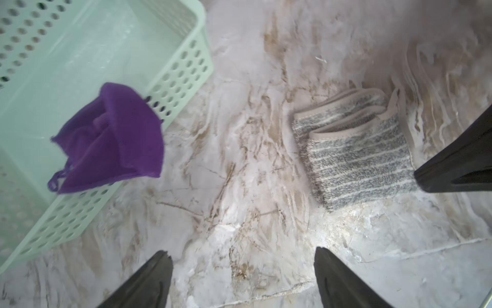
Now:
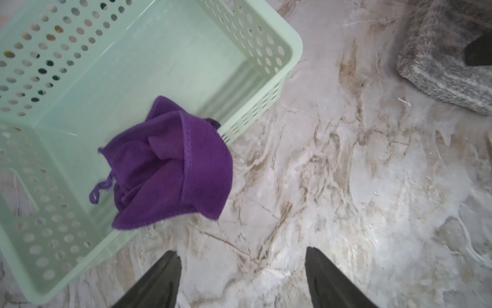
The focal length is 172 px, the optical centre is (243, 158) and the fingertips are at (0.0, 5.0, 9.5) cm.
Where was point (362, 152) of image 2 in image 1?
[290, 108]
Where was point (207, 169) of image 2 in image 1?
[132, 127]
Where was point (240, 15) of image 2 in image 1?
out of view
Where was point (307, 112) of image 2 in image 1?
[240, 80]
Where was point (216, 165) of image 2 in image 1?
[141, 123]
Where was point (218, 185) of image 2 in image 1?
[150, 144]
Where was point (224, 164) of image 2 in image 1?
[150, 122]
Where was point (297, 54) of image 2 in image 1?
[201, 16]
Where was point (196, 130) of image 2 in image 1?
[116, 95]
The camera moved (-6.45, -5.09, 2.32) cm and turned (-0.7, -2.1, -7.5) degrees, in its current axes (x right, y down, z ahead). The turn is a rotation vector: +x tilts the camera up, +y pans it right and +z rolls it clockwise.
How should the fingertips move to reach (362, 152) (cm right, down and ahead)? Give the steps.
Same point in image 1: (290, 108)
Lens distortion: small
Without the rotation = (290, 108) rotated by (0.7, 2.1, 7.5) degrees = (303, 112)
Parallax in x = 303 - 362 = -59 px
Pixels from centre = 303 - 243 = 60 px
Depth = (focal length * move right - pixels from centre * move ahead) / parallax = (172 * (-6.45) - 60 * 2.32) / (-59) = (-1109.4 - 139.2) / (-59) = -1248.6 / (-59) = 21.2 cm
Right of the camera = (x - centre x) * depth / focal length = (362 - 243) * 21.2 / 172 = 14.7 cm
Down from the camera = (y - centre y) * depth / focal length = (152 - 158) * 21.2 / 172 = -0.7 cm
Offset = (right, down, depth) - fingertips = (14.7, -0.7, 21.2) - (0.0, 5.0, 9.5) = (14.7, -5.7, 11.7) cm
Between the fingers? no
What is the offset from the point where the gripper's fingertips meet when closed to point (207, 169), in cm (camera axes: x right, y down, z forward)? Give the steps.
Same point in image 1: (132, 127)
Lens distortion: small
Without the rotation = (132, 127) rotated by (0.7, 2.1, 7.5) degrees = (145, 112)
Parallax in x = 145 - 207 = -62 px
Pixels from centre = 145 - 243 = -98 px
Depth = (focal length * move right - pixels from centre * move ahead) / parallax = (172 * (-6.45) - (-98) * 2.32) / (-62) = (-1109.4 - (-227.36)) / (-62) = -882.04 / (-62) = 14.2 cm
Right of the camera = (x - centre x) * depth / focal length = (207 - 243) * 14.2 / 172 = -3.0 cm
Down from the camera = (y - centre y) * depth / focal length = (169 - 158) * 14.2 / 172 = 0.9 cm
Offset = (right, down, depth) - fingertips = (-3.0, 0.9, 14.2) - (0.0, 5.0, 9.5) = (-3.0, -4.1, 4.7) cm
Between the fingers? no
